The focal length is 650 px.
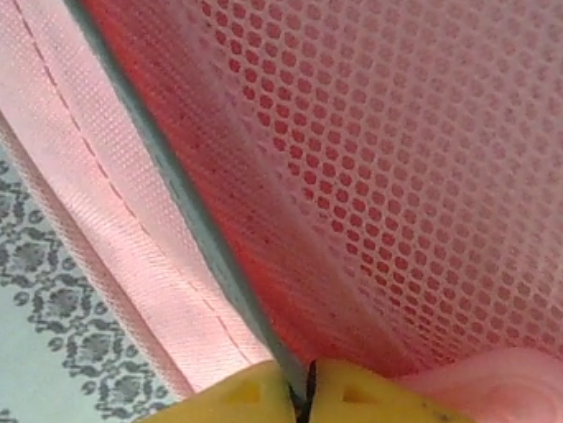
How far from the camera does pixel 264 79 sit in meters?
0.097

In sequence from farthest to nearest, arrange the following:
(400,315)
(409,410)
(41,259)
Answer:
(41,259) → (400,315) → (409,410)

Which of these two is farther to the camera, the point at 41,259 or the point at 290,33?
the point at 41,259

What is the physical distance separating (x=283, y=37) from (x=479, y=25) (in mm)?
28

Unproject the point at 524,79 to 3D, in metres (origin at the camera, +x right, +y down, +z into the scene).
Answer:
(0.031, -0.017, 0.081)

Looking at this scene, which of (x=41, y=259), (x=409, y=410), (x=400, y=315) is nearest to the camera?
(x=409, y=410)

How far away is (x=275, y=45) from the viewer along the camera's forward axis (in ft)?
0.308

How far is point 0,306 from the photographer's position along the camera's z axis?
656 mm

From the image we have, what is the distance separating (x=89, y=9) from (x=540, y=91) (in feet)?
0.223

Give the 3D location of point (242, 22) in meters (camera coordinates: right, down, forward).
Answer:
(-0.006, -0.028, 0.094)

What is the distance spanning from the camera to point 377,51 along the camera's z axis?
0.088 meters

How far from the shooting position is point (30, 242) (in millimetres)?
669

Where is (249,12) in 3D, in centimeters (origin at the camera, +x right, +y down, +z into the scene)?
(-0.5, -2.9, 9.3)

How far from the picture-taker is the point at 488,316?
0.318 ft

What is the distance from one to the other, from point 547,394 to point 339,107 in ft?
0.162

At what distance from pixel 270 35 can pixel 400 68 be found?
0.020 m

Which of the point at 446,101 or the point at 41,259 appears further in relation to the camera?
the point at 41,259

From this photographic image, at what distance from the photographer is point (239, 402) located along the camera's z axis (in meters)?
0.080

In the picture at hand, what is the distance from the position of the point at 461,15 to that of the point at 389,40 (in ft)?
0.035

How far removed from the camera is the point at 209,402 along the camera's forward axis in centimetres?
8.0

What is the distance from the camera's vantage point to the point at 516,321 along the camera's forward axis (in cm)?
9.5

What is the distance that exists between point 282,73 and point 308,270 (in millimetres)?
32
